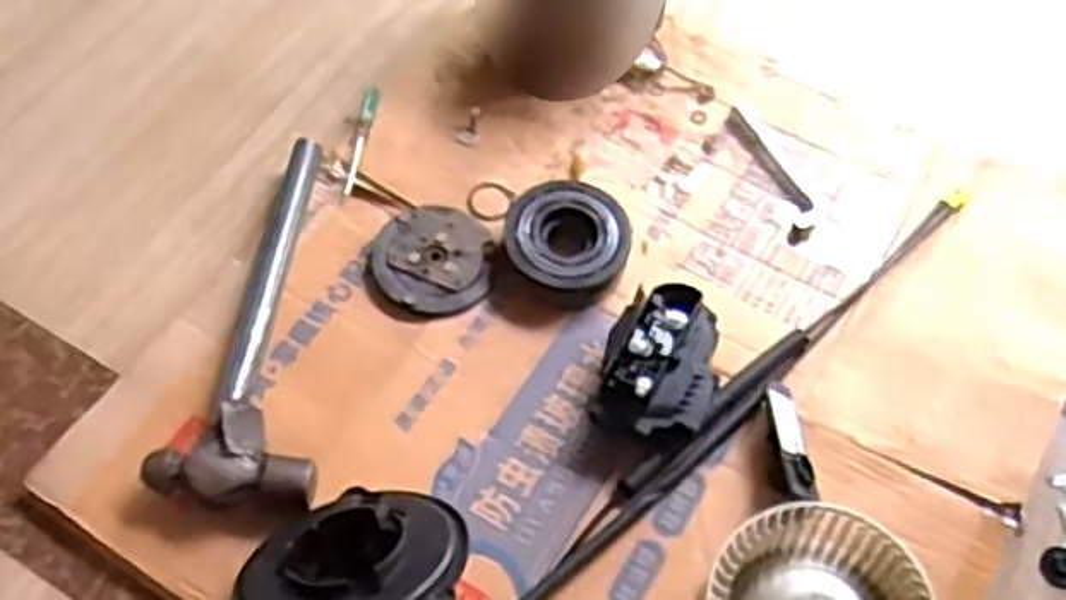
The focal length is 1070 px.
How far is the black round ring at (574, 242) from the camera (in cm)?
89.3
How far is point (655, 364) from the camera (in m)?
0.79
